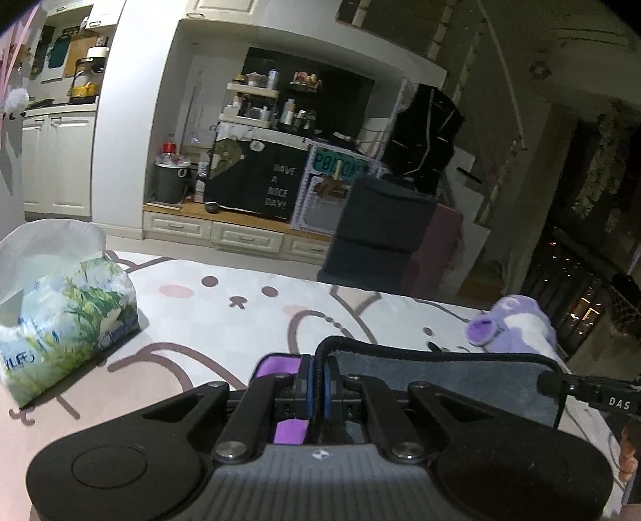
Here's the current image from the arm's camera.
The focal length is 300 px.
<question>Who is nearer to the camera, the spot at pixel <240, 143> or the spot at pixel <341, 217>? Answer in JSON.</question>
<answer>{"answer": "spot at pixel <341, 217>"}</answer>
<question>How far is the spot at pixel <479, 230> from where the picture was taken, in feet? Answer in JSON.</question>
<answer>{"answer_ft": 7.2}</answer>
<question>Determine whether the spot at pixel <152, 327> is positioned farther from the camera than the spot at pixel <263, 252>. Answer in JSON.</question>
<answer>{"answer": false}</answer>
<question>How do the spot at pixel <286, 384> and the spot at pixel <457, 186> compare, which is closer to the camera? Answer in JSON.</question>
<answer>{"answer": "spot at pixel <286, 384>"}</answer>
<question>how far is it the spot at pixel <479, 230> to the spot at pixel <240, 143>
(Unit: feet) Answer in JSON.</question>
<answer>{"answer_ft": 6.3}</answer>
